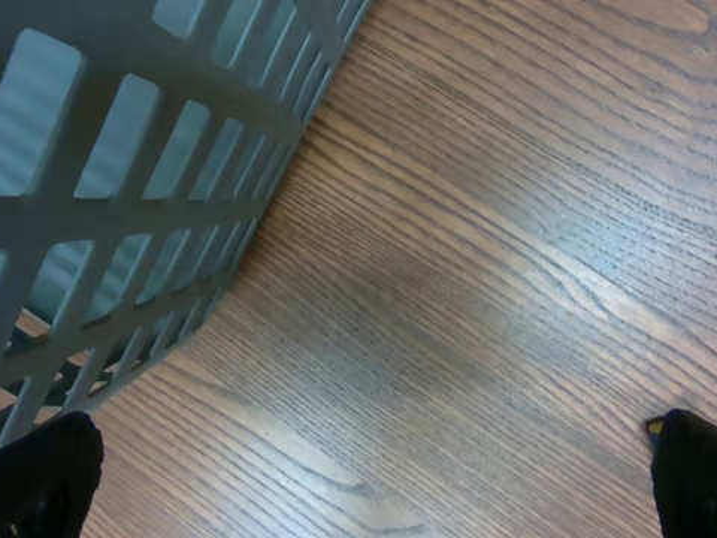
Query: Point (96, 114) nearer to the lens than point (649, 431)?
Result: Yes.
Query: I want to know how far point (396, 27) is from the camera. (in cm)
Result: About 24.2 cm.
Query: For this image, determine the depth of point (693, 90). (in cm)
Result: About 22.0 cm.
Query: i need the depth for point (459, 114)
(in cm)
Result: About 24.0 cm.
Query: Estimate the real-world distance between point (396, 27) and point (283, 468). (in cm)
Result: About 24.4 cm.
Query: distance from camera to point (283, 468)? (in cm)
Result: About 27.5 cm.
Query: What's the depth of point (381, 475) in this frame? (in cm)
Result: About 26.4 cm.
